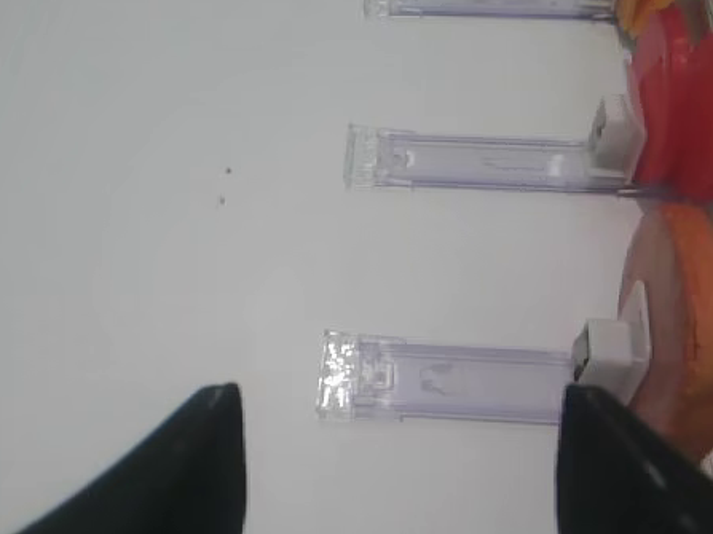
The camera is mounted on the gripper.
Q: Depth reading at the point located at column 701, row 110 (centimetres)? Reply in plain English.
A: I'd say 30.4 cm.
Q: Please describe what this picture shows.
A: The picture shows clear plastic strips lying on a pale surface, with small white blocks and red and orange objects at their right-hand ends, and two dark gripper fingers in the lower part of the view.
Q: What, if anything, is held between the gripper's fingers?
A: Nothing; the gripper is open.
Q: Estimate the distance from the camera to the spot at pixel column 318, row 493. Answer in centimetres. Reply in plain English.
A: Maybe 29.1 cm.
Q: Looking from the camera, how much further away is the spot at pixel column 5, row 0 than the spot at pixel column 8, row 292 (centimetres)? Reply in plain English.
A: It's 11.4 cm deeper.
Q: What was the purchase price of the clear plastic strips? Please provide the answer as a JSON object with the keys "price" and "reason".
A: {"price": null, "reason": "The price cannot be determined from the photo."}
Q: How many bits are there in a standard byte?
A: Eight bits.
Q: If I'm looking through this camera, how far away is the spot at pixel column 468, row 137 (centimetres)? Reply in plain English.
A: Its depth is about 38.3 cm.
